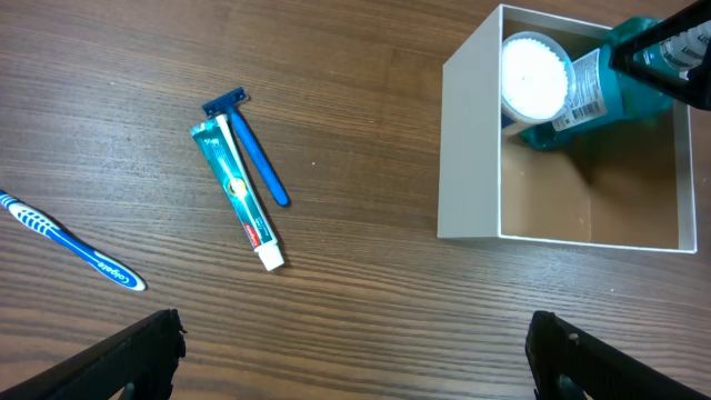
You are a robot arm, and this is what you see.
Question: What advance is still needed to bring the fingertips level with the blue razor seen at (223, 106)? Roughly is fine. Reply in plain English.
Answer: Still 26 cm.

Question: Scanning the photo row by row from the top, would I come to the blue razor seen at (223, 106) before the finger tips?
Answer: Yes.

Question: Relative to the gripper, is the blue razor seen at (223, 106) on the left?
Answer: yes

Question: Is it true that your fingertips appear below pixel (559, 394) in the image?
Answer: No.

